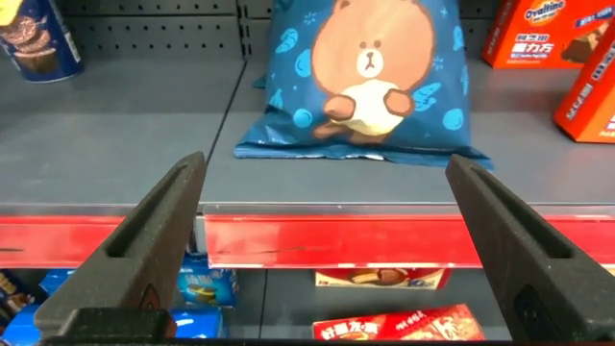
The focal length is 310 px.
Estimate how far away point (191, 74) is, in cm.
42.0
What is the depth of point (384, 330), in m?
0.468
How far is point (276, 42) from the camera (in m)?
0.276
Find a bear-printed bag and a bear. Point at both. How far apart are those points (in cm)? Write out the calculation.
Bear-printed bag: pixel (368, 78), depth ≈ 24.4 cm
Bear: pixel (375, 42), depth ≈ 24.4 cm
Gap in the image plane ≈ 2.8 cm
Depth gap = 24.4 - 24.4 = 0.0 cm
Distance = sqrt(gap in the image plane^2 + depth gap^2) = sqrt(2.8^2 + 0.0^2) = 2.8 cm
